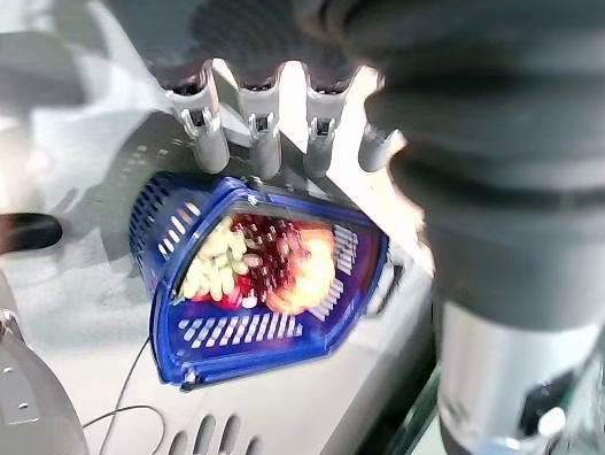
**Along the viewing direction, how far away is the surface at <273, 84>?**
Around 0.134 m

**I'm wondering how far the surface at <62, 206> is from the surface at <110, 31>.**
Around 0.291 m

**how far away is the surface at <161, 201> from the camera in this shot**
Around 0.554 m

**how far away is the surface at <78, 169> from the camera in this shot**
Around 0.606 m

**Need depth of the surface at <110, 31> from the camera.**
Around 0.565 m

